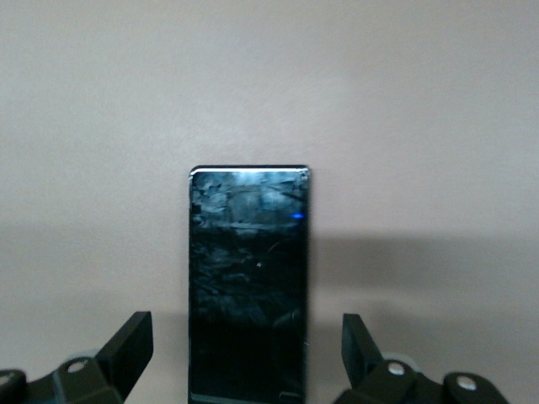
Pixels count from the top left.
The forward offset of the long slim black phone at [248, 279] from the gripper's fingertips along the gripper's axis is 36 mm.
